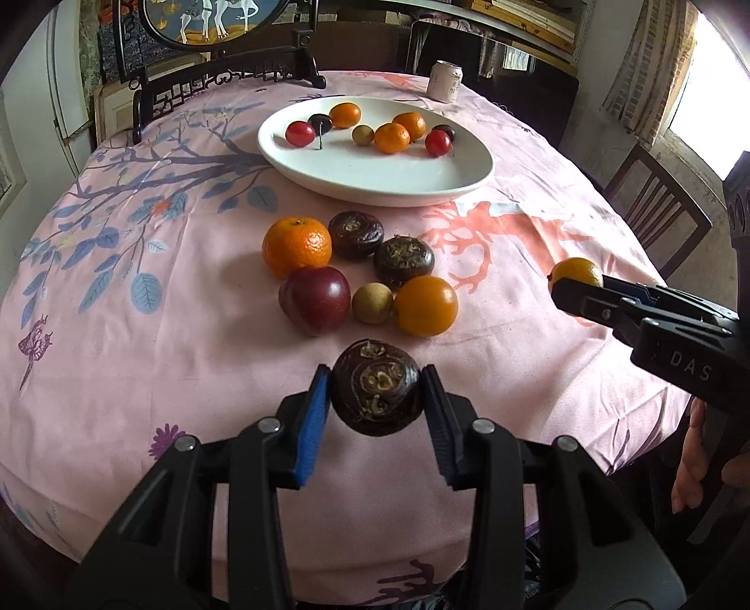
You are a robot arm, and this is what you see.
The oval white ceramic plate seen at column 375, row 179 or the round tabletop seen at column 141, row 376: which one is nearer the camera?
The round tabletop is nearer.
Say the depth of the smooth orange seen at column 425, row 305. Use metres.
Close to 0.154 m.
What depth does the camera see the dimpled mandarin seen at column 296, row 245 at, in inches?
6.5 in from the camera.
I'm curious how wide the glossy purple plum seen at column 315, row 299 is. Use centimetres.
Probably around 3.9 cm.
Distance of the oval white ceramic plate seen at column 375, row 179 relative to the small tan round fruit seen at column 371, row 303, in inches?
Best guess: 5.9 in.
